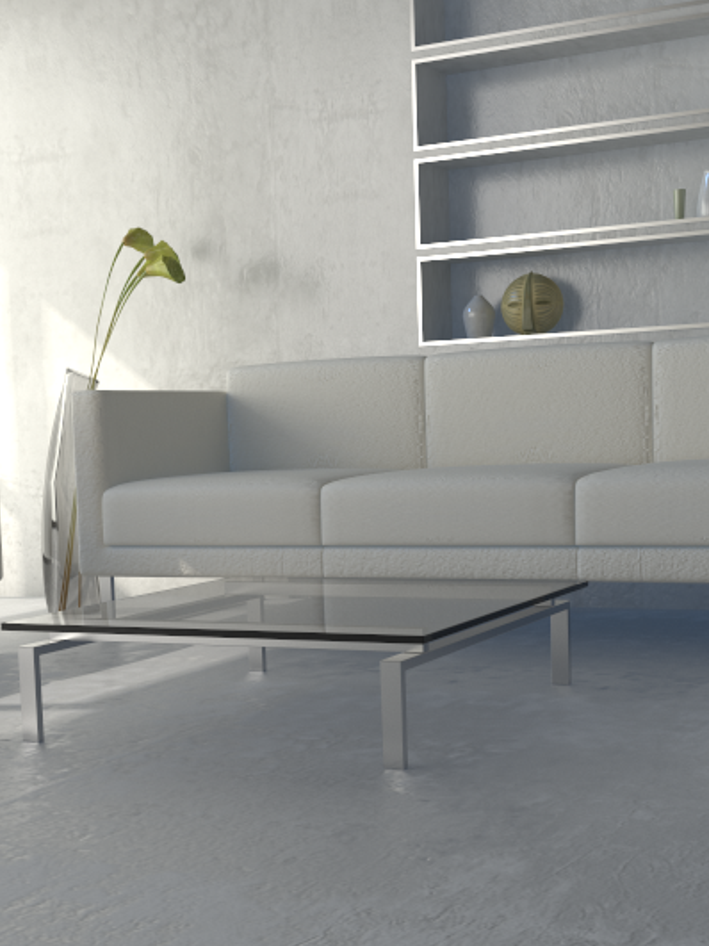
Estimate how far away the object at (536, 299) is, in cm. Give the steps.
Endpoints: (501, 303), (563, 303)
True size: about 16.2 cm
Size in pixels = 563 - 501 = 62 px
Focal length: about 1580 px
Depth = focal length * true size / size in pixels = 1580 * 16.2 / 62 = 412.8 cm
